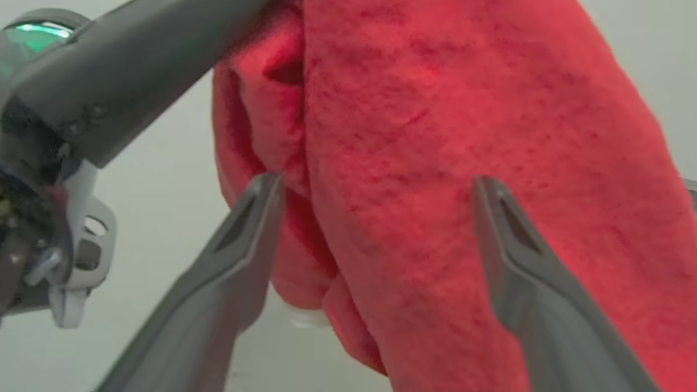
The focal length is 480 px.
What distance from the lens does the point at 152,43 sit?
0.456 ft

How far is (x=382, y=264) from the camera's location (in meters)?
0.128

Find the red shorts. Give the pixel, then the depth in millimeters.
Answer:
(476, 45), 122 millimeters

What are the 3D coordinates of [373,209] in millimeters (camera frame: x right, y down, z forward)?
(7, 3, 126)

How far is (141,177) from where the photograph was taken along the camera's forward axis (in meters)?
0.657

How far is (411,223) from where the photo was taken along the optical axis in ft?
0.413

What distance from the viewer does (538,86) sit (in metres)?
0.124

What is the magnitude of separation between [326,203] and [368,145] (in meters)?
0.020

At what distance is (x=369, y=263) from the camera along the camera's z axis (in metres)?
0.130

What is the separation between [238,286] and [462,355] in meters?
0.069

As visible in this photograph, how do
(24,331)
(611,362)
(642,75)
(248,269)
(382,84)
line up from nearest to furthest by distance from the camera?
(611,362) → (248,269) → (382,84) → (24,331) → (642,75)

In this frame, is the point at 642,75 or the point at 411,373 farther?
the point at 642,75

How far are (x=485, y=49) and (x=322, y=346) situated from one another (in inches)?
28.19

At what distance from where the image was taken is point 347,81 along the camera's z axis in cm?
12.3

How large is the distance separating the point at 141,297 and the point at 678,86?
34.76 inches

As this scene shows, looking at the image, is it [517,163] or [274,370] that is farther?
[274,370]

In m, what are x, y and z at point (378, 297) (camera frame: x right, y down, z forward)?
(0.008, 0.027, 0.132)

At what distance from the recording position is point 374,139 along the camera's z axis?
12.5 cm
